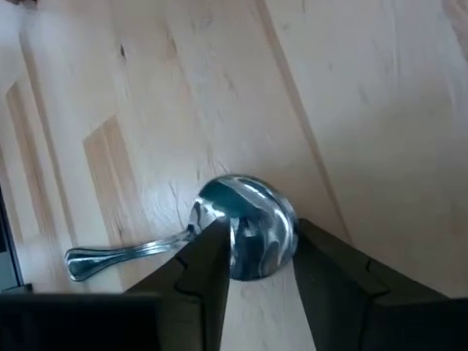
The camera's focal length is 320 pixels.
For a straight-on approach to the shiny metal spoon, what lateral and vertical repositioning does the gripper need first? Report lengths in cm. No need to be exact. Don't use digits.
one centimetre to the left, then one centimetre up
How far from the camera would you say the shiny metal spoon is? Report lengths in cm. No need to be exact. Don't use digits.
eleven centimetres
